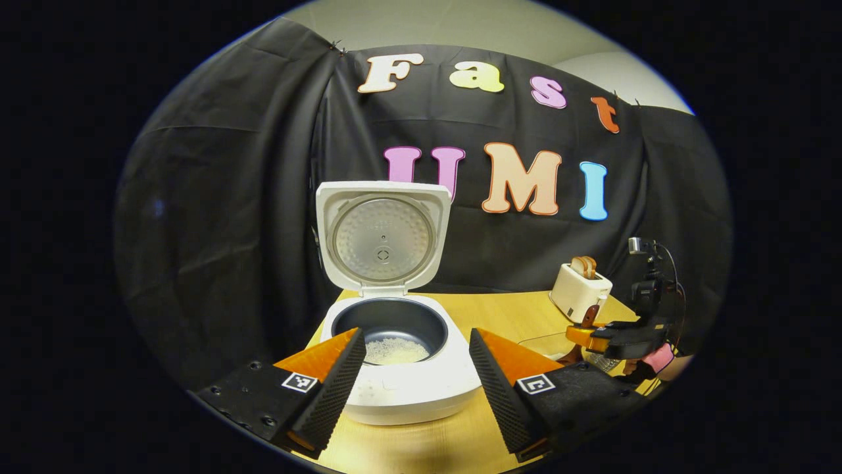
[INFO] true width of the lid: 23.1 cm
